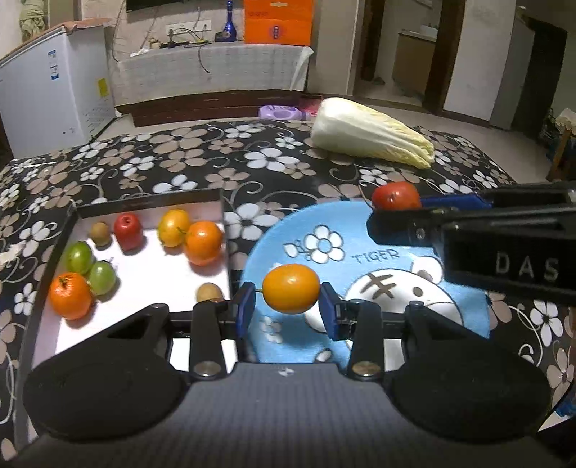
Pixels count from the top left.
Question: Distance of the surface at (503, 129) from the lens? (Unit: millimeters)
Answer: 2465

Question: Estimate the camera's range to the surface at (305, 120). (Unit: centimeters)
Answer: 161.7

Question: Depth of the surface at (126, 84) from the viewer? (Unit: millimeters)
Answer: 1341

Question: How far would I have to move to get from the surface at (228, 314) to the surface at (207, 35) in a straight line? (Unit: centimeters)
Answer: 211.9

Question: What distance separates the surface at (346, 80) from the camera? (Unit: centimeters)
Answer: 193.9

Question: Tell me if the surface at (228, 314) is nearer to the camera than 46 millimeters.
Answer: nope

